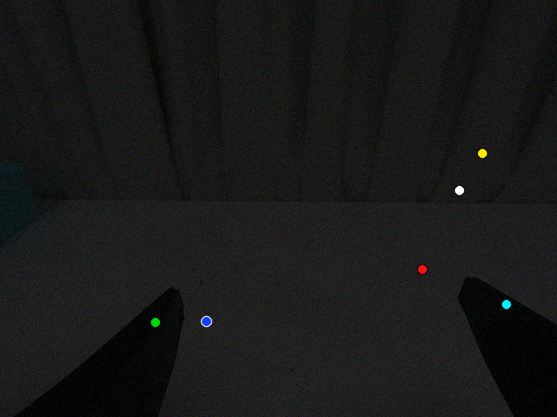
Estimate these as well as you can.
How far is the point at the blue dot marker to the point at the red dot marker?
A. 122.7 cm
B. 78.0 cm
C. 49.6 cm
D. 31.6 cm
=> D. 31.6 cm
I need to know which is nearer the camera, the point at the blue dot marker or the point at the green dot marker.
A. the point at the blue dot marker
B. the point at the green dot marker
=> B. the point at the green dot marker
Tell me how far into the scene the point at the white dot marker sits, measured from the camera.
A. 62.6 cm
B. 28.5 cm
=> A. 62.6 cm
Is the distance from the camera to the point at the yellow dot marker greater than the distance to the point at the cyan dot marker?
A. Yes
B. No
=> A. Yes
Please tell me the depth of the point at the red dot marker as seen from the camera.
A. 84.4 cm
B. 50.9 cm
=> B. 50.9 cm
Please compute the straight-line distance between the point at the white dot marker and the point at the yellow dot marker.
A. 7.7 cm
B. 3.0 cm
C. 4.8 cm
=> A. 7.7 cm
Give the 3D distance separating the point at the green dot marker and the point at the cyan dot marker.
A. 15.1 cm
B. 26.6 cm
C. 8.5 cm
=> C. 8.5 cm
